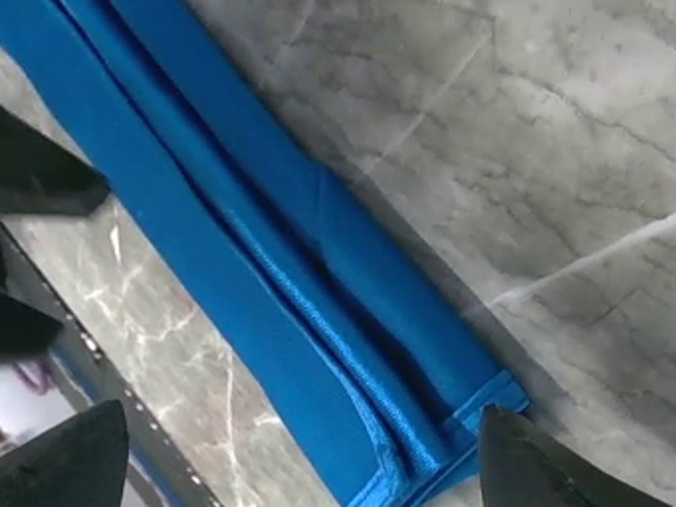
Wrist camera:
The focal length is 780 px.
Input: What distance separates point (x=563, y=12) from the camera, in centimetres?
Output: 12.6 cm
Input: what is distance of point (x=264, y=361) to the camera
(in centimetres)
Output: 23.0 cm
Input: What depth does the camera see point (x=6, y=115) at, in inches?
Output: 6.6 in
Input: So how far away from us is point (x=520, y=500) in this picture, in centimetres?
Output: 11.6 cm
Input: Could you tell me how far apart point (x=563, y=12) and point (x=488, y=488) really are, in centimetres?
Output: 8.1 cm
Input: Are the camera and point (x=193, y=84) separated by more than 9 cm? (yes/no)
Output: Yes
